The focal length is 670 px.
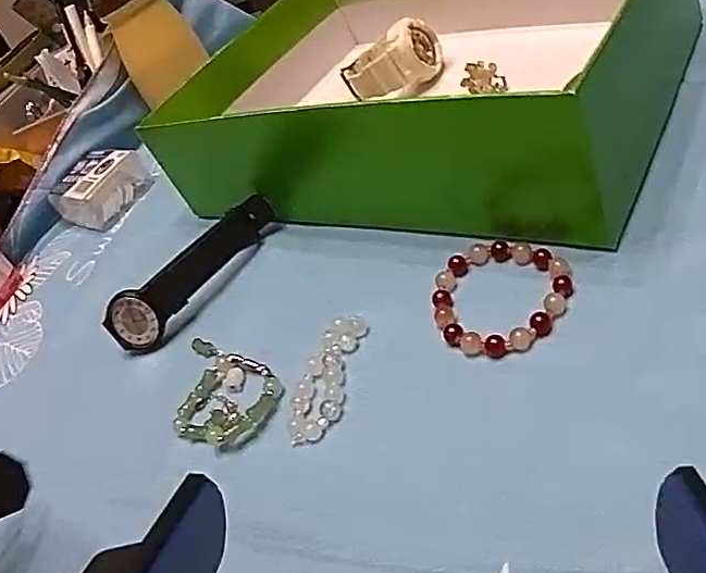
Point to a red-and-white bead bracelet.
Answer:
(503, 300)

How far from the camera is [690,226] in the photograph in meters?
0.240

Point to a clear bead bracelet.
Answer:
(326, 382)

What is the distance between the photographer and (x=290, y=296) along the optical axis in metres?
0.321

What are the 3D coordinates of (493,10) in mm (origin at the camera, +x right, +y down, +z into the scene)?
(90, -187, 418)

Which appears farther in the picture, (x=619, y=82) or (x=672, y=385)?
(x=619, y=82)

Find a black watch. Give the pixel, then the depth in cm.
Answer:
[180,282], 33.7 cm

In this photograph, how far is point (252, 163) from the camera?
337 millimetres

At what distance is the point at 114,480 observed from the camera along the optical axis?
28.5cm

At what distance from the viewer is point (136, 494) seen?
0.894ft

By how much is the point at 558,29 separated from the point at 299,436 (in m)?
0.305

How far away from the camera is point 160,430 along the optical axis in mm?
295

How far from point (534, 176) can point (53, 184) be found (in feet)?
1.408

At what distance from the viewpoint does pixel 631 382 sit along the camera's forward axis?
20.6 centimetres

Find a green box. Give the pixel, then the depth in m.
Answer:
(392, 162), 0.279 m

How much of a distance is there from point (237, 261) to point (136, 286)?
0.261 feet

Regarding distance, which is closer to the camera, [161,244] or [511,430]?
[511,430]

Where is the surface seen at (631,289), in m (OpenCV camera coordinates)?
(0.102, 0.001, 0.232)

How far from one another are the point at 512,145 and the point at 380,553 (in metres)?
0.150

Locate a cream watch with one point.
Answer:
(397,59)

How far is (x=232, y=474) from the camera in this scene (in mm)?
257

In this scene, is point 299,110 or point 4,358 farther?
point 4,358

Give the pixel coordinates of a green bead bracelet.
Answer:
[225,407]
